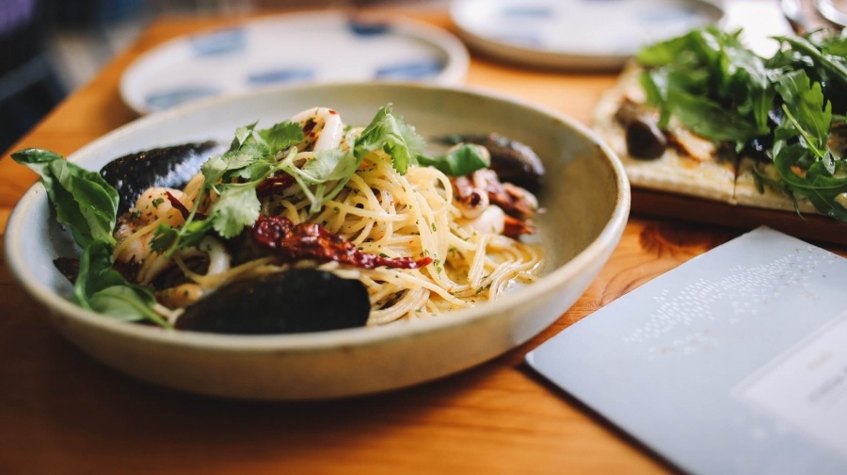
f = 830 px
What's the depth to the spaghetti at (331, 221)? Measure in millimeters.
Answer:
346 millimeters
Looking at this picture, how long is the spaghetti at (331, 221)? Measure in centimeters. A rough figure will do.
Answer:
17 centimeters
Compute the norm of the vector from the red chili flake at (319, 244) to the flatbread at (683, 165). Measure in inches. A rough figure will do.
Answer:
8 inches
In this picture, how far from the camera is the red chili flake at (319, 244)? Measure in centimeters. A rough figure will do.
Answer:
31 centimeters
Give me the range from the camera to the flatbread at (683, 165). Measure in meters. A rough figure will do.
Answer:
0.40 meters
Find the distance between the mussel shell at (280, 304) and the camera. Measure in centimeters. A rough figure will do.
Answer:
28 centimeters
